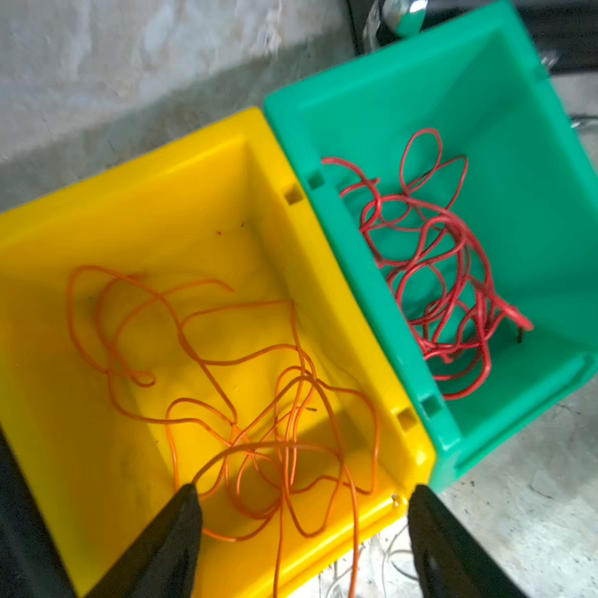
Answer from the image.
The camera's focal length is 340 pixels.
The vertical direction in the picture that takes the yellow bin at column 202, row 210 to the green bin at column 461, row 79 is up.
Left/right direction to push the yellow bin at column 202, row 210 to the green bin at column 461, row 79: right.
